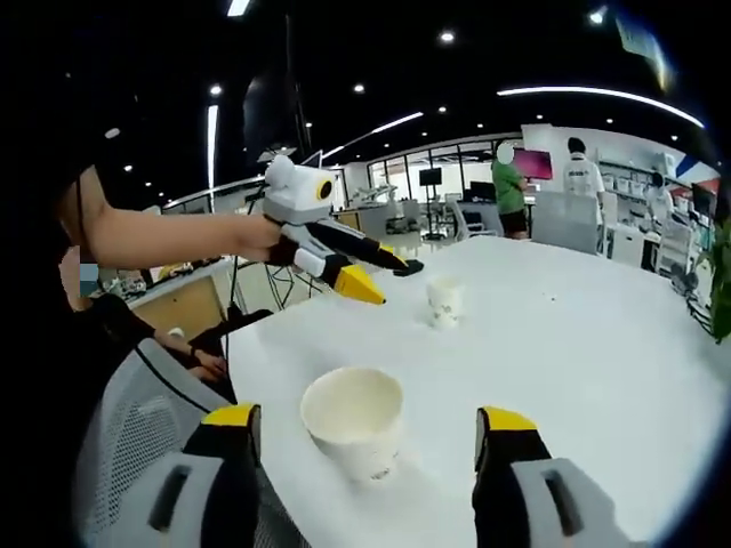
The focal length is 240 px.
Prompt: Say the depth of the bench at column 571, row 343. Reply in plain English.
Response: Looking through the camera, the bench at column 571, row 343 is about 11.5 in away.

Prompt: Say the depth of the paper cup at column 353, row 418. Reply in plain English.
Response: Looking through the camera, the paper cup at column 353, row 418 is about 6.3 in away.

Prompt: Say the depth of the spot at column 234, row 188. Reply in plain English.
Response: Looking through the camera, the spot at column 234, row 188 is about 195.6 in away.

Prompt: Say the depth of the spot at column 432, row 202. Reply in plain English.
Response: Looking through the camera, the spot at column 432, row 202 is about 195.2 in away.

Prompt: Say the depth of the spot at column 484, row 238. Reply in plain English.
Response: Looking through the camera, the spot at column 484, row 238 is about 42.1 in away.

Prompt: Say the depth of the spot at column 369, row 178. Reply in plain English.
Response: Looking through the camera, the spot at column 369, row 178 is about 220.4 in away.

